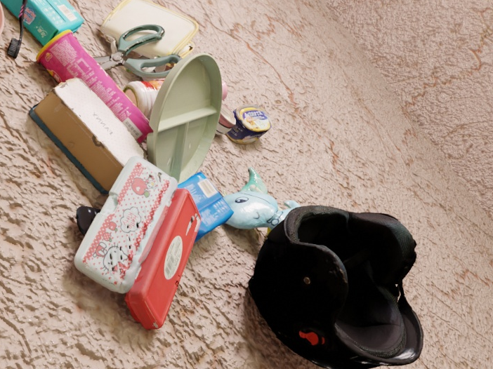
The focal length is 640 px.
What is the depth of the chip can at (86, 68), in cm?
101.4
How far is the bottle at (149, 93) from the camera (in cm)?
114.0
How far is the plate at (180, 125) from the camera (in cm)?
105.5
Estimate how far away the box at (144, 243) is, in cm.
85.4
